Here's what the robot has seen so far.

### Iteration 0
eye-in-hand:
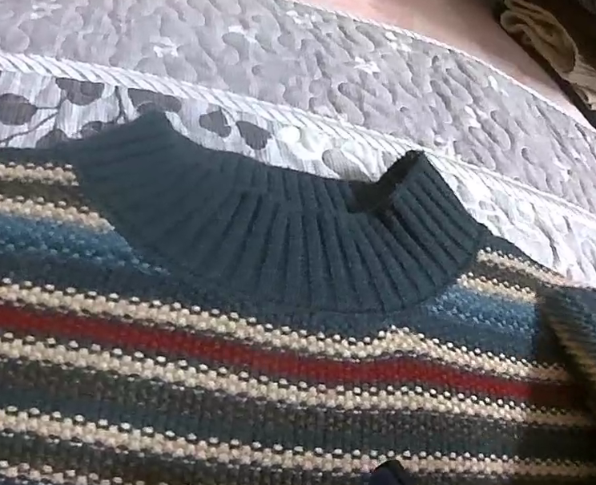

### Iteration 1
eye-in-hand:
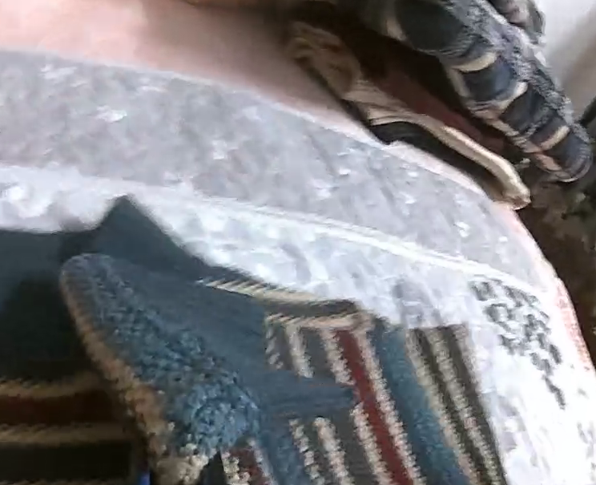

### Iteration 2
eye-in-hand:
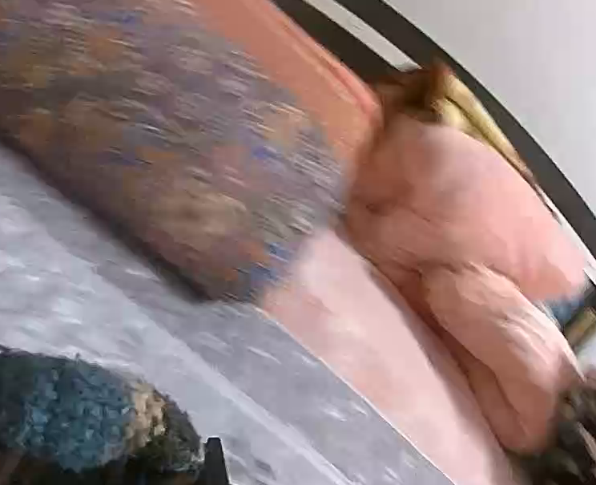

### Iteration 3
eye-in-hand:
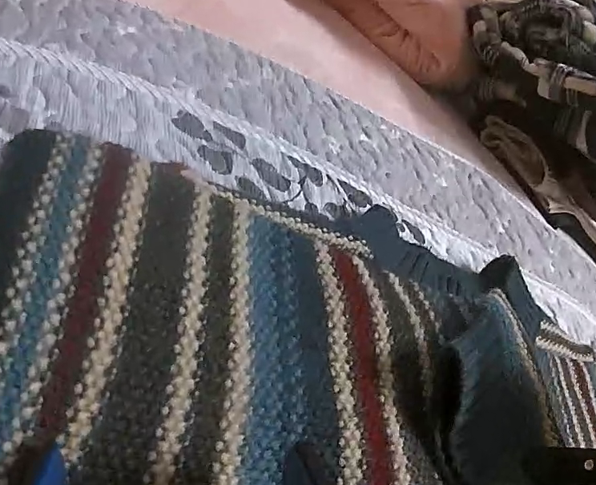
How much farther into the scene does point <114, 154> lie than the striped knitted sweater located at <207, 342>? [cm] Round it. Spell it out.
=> Three centimetres
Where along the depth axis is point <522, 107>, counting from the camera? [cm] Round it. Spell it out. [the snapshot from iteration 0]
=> Thirty-nine centimetres
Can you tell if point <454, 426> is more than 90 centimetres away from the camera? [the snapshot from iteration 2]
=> No
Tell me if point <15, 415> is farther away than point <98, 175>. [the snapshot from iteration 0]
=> No
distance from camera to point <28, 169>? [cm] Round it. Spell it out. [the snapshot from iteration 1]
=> Twenty-six centimetres
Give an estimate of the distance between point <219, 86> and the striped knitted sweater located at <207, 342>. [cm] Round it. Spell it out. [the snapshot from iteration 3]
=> Twenty-three centimetres
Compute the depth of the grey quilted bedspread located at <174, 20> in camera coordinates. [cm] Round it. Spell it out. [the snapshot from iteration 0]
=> Thirty centimetres
